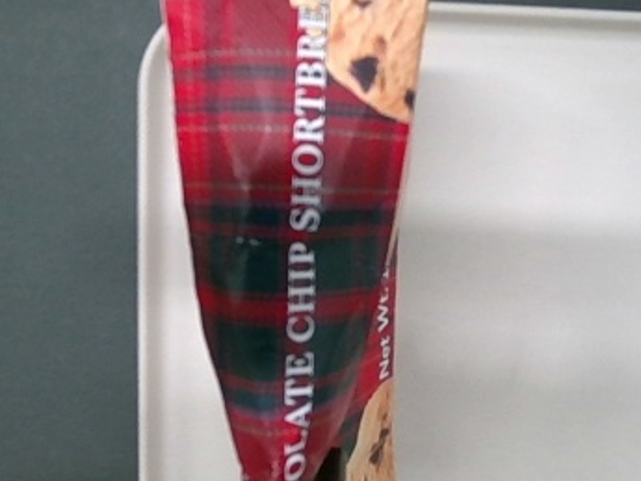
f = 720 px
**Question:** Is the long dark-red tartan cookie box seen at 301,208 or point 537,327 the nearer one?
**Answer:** long dark-red tartan cookie box seen at 301,208

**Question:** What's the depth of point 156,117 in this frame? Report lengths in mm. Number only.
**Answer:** 290

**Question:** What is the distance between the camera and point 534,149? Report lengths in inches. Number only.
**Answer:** 11.1

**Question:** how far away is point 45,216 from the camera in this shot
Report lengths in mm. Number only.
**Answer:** 299

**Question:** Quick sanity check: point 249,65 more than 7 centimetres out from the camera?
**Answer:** yes

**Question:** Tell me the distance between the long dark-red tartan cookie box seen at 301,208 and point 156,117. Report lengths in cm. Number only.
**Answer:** 20.2

